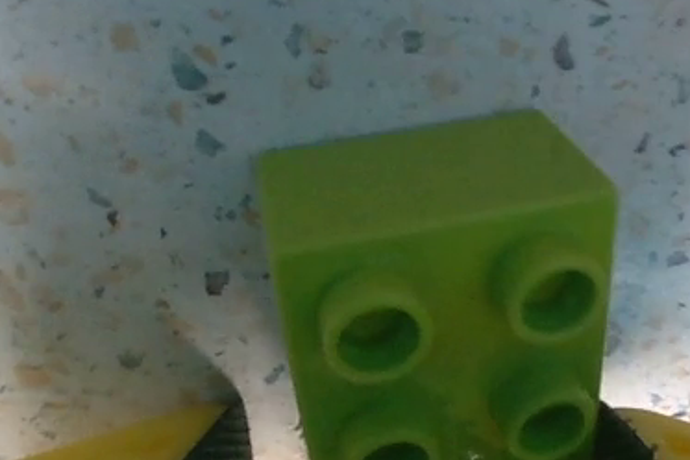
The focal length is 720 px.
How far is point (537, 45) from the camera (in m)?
0.076
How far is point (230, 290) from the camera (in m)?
0.082
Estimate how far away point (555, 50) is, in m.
0.077
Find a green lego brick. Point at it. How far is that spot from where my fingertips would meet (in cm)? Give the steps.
Where the fingertips would meet: pixel (416, 442), depth ≈ 9.3 cm
Green lego brick: pixel (441, 254), depth ≈ 6.3 cm
Ahead = object depth − fingertip depth = 6.3 − 9.3 = -3.0 cm
Right of the fingertips ≈ 0.2 cm
Down from the fingertips ≈ -2.8 cm
Distance = √(ahead² + right² + down²) = √((-3.0)² + 0.2² + (-2.8)²) = 4.1 cm
